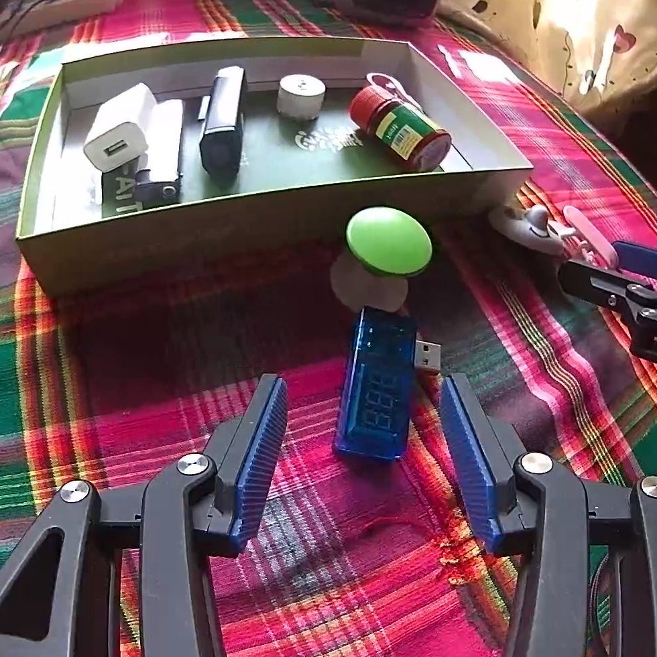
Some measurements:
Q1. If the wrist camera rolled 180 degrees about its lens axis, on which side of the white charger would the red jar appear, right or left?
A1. left

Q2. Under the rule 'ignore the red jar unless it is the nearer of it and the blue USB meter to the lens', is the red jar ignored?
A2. yes

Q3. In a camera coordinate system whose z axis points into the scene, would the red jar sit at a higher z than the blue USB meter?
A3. yes

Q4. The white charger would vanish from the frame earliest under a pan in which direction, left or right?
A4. right

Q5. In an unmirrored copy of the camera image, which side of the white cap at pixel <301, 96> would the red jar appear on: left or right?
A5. right

